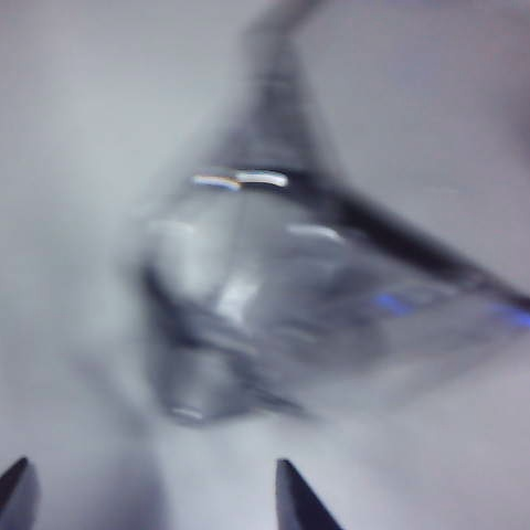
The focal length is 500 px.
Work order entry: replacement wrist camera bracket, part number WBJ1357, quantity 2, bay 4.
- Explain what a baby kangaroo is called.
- A baby kangaroo is called a joey.
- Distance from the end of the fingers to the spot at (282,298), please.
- roughly 4 inches
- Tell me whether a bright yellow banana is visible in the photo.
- No, there is no bright yellow banana in view.
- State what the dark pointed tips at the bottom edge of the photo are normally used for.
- Gripping and picking up objects
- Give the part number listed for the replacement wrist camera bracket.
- WBJ1357
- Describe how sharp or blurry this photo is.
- The photo is quite blurry, with the shiny object in the middle smeared and out of focus.
